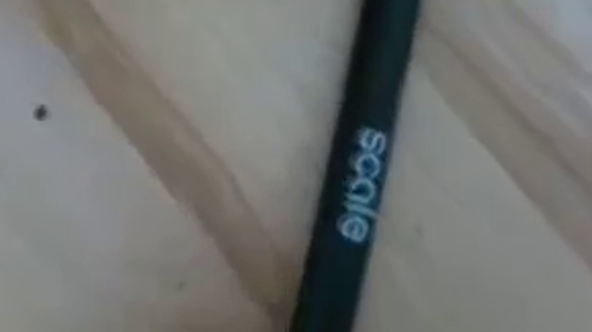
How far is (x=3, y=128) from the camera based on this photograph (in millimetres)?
112

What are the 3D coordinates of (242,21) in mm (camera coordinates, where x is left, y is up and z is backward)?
(10, 25, -121)

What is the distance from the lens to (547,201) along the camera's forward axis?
0.119m

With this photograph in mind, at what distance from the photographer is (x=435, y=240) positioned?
11.6 centimetres

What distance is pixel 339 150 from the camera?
11.5 centimetres

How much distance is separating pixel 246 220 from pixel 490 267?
4.2 centimetres

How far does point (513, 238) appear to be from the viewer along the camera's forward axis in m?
0.117

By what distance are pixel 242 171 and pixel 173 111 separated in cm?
1.6

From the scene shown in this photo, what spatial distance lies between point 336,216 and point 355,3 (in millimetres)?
39

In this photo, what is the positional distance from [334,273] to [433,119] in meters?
0.032

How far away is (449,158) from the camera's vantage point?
11.9cm

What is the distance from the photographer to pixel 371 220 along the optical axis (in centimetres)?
11.2

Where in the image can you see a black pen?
(341, 265)

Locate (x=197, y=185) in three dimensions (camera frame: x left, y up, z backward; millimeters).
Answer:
(17, -3, -113)

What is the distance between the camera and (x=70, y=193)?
0.111 m
